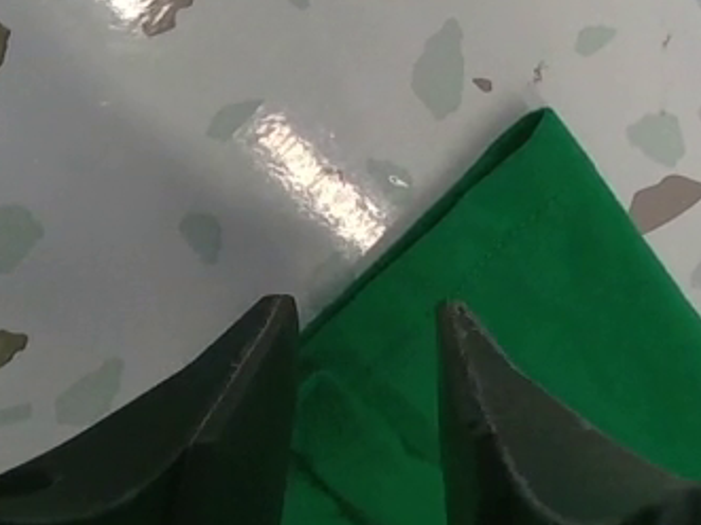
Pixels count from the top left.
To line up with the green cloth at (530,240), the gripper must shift right.
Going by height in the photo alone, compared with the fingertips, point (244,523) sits lower.
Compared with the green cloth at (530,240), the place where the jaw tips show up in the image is lower.
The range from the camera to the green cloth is 20.1 centimeters.
